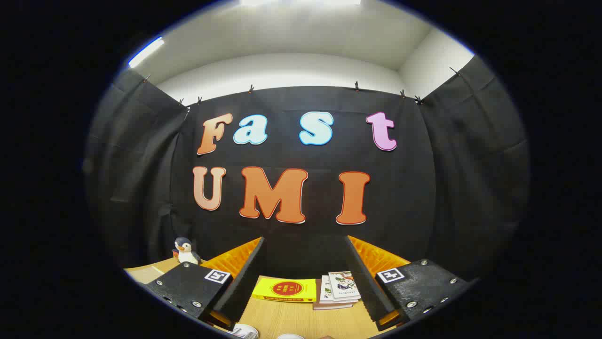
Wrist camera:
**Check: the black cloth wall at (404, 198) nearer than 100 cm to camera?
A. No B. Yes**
B

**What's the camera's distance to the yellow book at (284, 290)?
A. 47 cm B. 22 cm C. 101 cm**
A

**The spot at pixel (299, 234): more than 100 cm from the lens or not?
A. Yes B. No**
B

